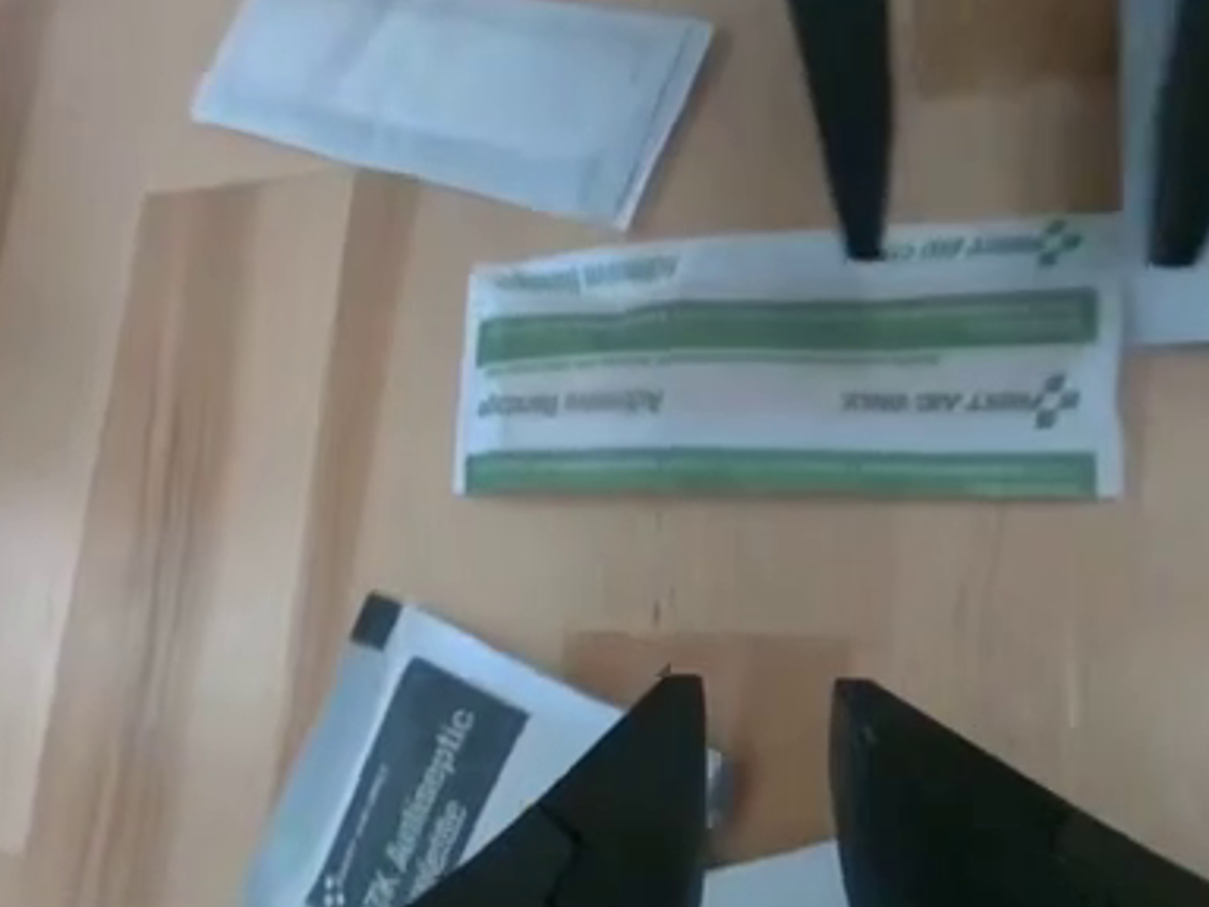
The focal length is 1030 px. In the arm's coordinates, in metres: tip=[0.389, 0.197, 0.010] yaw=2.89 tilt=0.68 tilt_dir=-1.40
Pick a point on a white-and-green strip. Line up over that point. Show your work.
White-and-green strip: at (782, 363)
Spot straight below the gripper: (811, 725)
Gap right in the picture ≈ -0.002 m
Gap up in the picture ≈ 0.047 m
Picture right, in the arm's axes = (cos(yaw), sin(yaw)) = (cos(2.89), sin(2.89)) = (-0.969, 0.249)
Picture up, in the arm's axes = (-sin(yaw), cos(yaw)) = (-0.249, -0.969)
Move = gap right * picture right + gap up * picture up = -0.002 * (-0.969, 0.249) + 0.047 * (-0.249, -0.969) = (-0.010, -0.046) m
New position = tip + move = (0.389, 0.197) + (-0.010, -0.046) = (0.379, 0.151) m
Length of the move = sqrt((-0.010)^2 + (-0.046)^2) = 0.047 m
Already lined up (within 0.02 m)? 0.047 >= 0.02, so no
